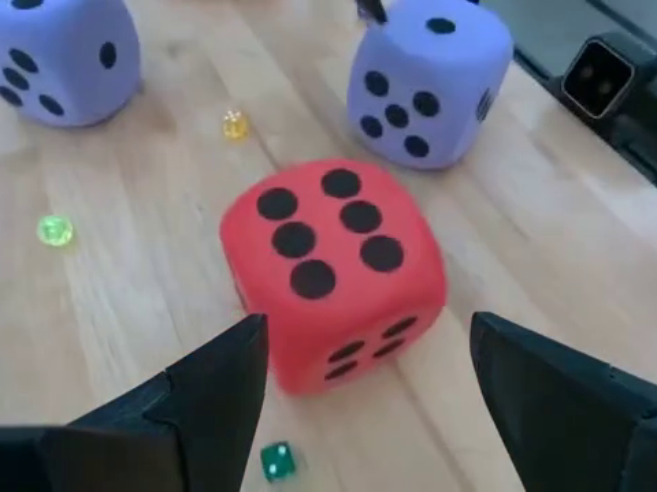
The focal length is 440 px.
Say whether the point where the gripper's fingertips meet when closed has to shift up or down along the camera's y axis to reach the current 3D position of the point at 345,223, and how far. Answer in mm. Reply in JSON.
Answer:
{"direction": "up", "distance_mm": 29}

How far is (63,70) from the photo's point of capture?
0.880 feet

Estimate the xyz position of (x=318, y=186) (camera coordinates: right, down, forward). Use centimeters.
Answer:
(-0.4, -2.5, 18.4)

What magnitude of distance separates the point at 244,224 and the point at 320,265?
0.116 feet

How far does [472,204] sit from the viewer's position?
289 millimetres

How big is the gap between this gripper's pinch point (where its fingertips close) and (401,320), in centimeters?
6.5

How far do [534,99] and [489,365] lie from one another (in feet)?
1.044

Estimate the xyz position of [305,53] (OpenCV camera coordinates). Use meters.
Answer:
(-0.019, -0.161, 0.373)

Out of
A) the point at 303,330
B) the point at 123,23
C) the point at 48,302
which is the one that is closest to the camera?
the point at 303,330

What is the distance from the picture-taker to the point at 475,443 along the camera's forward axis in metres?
0.209

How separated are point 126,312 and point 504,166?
0.259 metres

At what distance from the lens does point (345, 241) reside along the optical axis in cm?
17.0

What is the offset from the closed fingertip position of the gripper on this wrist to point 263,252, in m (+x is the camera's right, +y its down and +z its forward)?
(-0.034, -0.018, 0.057)

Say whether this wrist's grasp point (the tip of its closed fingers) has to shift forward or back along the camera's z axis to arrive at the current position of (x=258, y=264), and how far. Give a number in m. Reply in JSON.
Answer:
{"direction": "forward", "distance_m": 0.054}

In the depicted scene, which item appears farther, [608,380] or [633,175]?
[633,175]

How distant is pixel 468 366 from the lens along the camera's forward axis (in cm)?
22.9

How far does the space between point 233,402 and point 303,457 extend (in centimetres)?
14.3

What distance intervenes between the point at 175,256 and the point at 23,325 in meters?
0.085

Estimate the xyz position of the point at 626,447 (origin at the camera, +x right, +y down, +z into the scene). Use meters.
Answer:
(0.039, 0.027, 0.058)

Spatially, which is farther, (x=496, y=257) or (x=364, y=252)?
(x=496, y=257)

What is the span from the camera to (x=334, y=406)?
216 mm

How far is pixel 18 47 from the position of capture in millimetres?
254

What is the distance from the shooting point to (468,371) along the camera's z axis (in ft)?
0.747

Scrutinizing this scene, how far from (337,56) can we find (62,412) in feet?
1.045

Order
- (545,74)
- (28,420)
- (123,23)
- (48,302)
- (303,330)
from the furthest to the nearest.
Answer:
(545,74), (123,23), (48,302), (28,420), (303,330)

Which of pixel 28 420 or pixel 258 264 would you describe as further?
pixel 28 420

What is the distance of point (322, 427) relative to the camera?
0.690 ft
